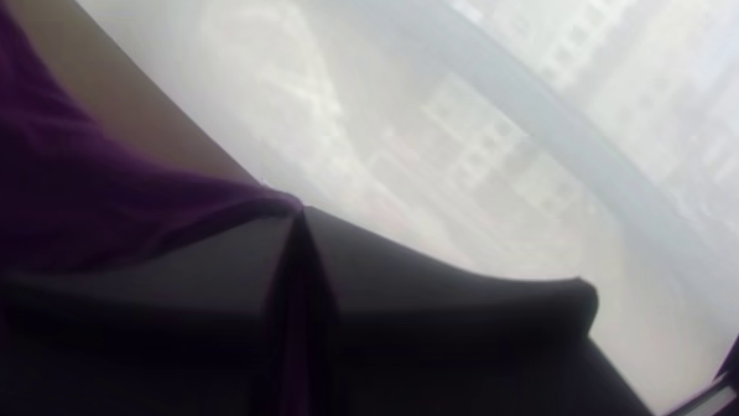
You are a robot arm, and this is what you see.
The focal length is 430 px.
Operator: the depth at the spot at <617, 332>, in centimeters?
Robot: Close to 63.8cm.
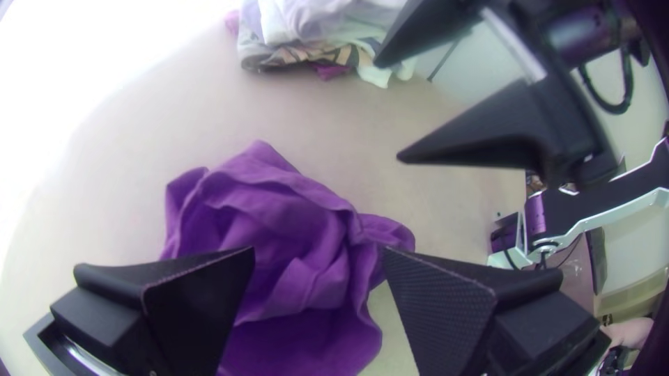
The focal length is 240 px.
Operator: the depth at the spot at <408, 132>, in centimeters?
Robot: Close to 33.9cm.
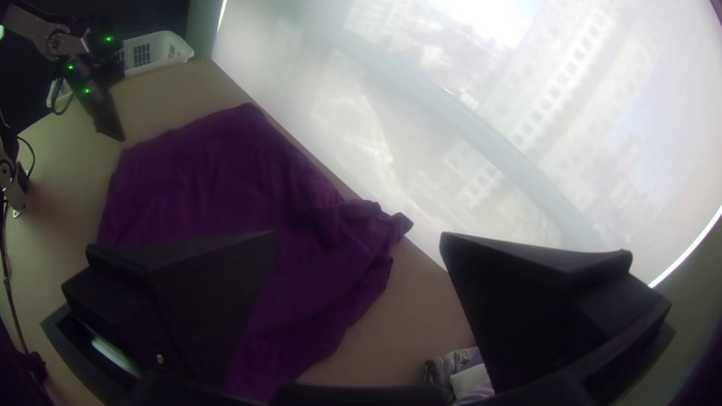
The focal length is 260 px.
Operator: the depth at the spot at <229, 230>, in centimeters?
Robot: Close to 34.8cm.
